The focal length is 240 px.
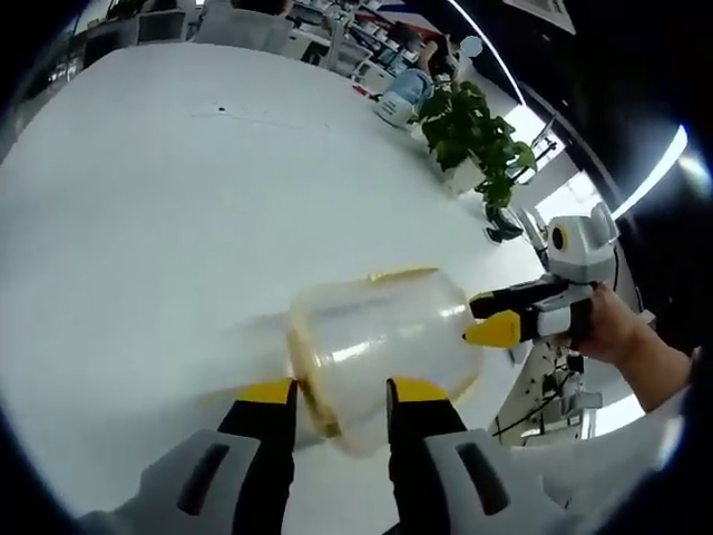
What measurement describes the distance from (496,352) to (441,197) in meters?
0.37

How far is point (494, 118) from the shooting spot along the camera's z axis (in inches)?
16.86

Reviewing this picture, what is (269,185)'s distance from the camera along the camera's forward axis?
248 mm

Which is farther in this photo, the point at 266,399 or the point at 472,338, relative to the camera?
the point at 472,338

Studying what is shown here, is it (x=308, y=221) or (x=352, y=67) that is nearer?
(x=308, y=221)

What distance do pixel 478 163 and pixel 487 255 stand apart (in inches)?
9.38

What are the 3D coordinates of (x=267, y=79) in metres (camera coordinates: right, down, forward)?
(-0.203, -0.458, 0.403)

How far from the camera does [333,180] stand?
0.32 m

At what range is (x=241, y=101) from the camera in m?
0.30

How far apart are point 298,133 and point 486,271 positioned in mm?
476

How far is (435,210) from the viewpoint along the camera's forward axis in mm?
459

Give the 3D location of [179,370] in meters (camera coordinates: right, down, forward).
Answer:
(-0.121, 0.070, 0.121)

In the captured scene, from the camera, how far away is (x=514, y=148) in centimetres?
44.3

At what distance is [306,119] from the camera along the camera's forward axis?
1.230ft

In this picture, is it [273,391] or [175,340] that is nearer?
[273,391]

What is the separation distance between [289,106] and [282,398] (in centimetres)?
48.2

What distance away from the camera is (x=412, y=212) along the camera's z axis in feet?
1.30

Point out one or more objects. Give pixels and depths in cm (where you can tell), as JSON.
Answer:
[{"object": "potted plant", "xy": [479, 134], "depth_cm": 44.6}, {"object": "clear food container", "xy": [379, 346]}, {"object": "white bench", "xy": [167, 223], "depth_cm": 16.1}]
